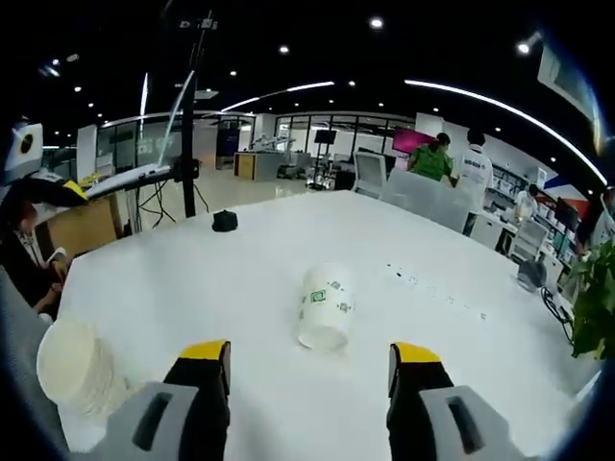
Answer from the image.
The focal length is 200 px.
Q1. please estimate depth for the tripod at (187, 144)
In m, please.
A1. Looks like 0.469 metres.

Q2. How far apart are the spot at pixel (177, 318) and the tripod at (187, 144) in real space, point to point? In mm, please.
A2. 513 millimetres

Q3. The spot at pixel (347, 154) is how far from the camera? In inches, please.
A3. The camera is 191.2 inches from the spot at pixel (347, 154).

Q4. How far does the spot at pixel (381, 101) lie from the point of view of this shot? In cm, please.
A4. Its depth is about 375.7 centimetres.

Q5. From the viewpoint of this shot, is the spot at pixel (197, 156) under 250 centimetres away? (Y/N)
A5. N

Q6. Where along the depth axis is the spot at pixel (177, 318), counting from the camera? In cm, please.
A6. Looks like 20.4 centimetres.

